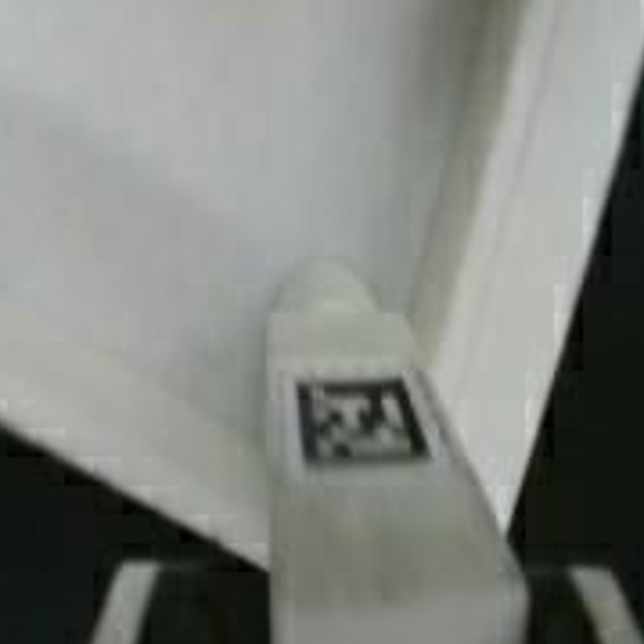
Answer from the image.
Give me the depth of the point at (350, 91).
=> 14.5 centimetres from the camera.
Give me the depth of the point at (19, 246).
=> 14.4 centimetres from the camera.
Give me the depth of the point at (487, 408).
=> 13.4 centimetres from the camera.
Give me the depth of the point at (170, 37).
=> 13.9 centimetres from the camera.
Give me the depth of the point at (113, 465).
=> 13.0 centimetres from the camera.
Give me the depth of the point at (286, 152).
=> 14.6 centimetres from the camera.
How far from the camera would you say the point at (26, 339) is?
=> Roughly 13.9 centimetres from the viewpoint.
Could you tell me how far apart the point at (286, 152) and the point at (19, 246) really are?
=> Around 6.8 centimetres, point to point.
